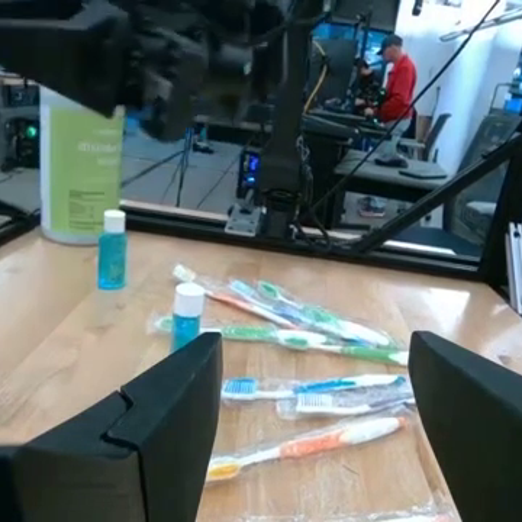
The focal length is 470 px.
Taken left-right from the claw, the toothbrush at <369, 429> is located 2.6 in right.
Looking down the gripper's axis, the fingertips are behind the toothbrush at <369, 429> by 8.2 in.
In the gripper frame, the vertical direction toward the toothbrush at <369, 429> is down.
